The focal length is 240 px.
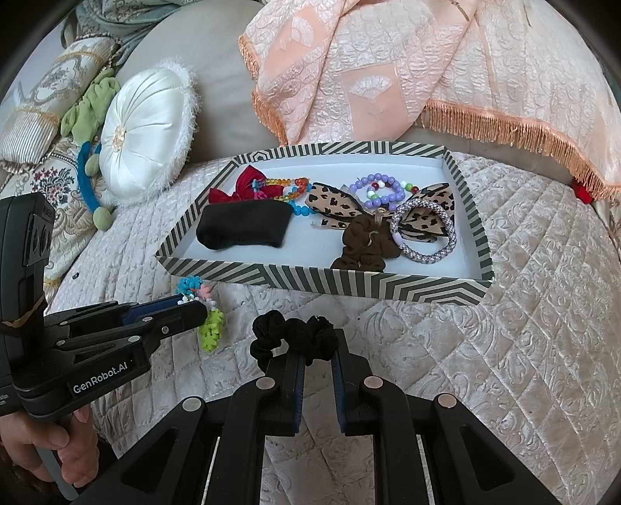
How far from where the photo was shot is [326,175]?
12.38 inches

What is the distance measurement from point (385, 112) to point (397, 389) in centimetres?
38.5

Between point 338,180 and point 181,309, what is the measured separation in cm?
24.9

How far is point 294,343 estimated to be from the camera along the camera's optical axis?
0.108 meters

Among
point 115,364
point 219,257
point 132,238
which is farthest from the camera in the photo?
point 132,238

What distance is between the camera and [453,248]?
184 mm

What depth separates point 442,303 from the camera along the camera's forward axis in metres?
0.173

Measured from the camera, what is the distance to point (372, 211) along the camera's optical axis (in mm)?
222

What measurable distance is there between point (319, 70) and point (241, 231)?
31.4cm

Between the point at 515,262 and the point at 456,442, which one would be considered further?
the point at 515,262

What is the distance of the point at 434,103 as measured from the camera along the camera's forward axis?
26.3 cm

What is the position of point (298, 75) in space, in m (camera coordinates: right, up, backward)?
(-0.024, 0.347, -0.306)

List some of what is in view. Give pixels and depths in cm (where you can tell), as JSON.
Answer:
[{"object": "round white cushion", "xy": [144, 136], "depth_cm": 35.6}, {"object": "sparkly silver bangle", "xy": [427, 233]}, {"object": "leopard-print bow", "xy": [338, 206], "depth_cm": 22.5}, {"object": "purple bead bracelet", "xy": [377, 190]}, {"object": "brown scrunchie", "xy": [365, 241], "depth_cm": 19.0}, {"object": "black scrunchie", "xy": [295, 336], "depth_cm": 11.3}]

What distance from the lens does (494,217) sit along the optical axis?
215 mm

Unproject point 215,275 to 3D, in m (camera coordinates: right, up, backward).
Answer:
(-0.095, 0.001, -0.223)

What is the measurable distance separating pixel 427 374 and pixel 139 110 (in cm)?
66.7

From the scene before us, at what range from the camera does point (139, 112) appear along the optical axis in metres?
0.332

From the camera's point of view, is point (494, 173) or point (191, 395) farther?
point (494, 173)
